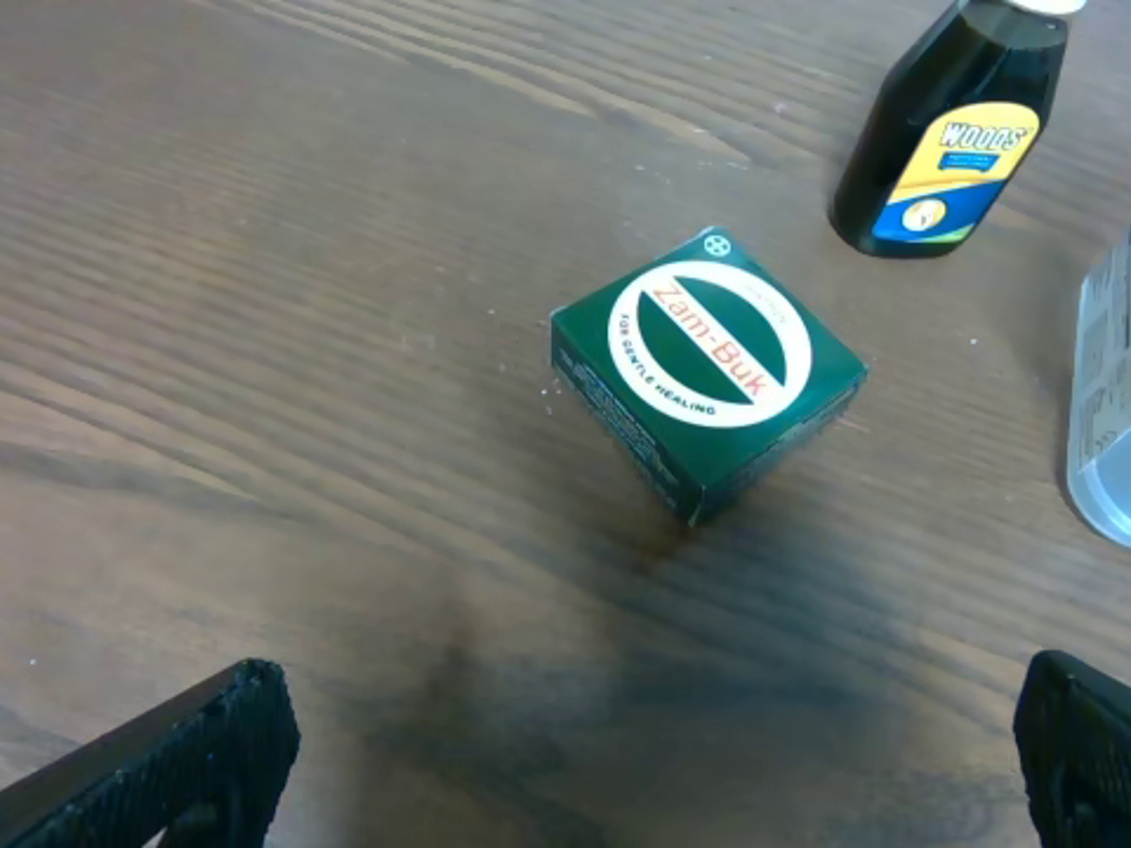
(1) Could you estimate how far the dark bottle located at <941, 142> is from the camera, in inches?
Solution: Estimated at 9.0in.
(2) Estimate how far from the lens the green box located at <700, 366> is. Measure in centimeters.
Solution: I'd say 20.5cm.
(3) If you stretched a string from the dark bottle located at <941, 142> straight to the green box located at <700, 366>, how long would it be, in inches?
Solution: Best guess: 4.1in.
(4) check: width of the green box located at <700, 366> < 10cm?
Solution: Yes.
